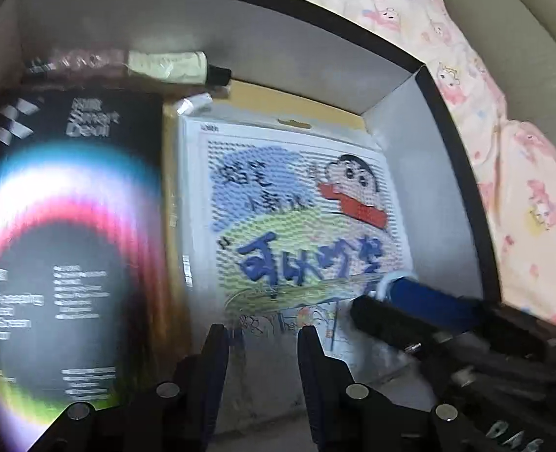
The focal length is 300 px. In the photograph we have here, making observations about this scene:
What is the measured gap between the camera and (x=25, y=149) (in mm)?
104

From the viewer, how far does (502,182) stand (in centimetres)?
35.0

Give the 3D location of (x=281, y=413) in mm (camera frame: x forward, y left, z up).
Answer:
(137, -3, -98)

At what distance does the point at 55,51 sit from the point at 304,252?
205mm

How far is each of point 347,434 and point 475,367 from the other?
0.174 feet

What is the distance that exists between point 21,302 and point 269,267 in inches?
4.91

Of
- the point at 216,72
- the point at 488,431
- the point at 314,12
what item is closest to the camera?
the point at 488,431

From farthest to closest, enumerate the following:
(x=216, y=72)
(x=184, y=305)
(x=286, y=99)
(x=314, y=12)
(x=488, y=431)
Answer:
(x=286, y=99), (x=216, y=72), (x=314, y=12), (x=184, y=305), (x=488, y=431)

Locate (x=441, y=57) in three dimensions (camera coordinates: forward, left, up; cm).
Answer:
(41.0, -28.6, 30.2)

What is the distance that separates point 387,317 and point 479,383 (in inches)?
2.23

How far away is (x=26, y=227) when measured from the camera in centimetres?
9.8

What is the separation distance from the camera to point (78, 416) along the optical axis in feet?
0.18

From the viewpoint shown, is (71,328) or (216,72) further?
(216,72)

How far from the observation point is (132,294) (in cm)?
11.7

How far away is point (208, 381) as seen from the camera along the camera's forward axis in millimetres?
80

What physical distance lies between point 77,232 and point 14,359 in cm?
6.5

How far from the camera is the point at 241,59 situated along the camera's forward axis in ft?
0.61

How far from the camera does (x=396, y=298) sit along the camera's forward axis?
6.66 inches

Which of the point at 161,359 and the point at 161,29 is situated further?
the point at 161,29

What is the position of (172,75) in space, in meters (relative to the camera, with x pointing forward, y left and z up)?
(0.156, 0.060, 0.091)

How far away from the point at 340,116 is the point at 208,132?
136mm

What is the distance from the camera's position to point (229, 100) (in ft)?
0.63

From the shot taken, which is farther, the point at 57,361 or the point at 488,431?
the point at 57,361
